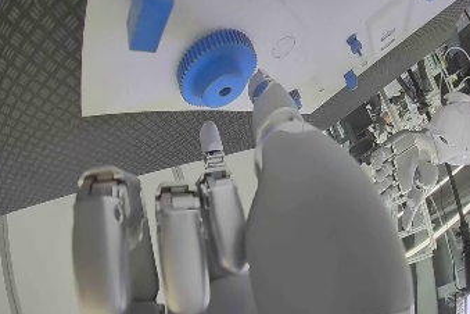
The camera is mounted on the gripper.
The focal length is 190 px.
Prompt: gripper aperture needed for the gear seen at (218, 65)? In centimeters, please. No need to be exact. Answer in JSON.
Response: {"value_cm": 6}

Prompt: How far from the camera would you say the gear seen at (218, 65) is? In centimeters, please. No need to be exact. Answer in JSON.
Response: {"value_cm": 11}

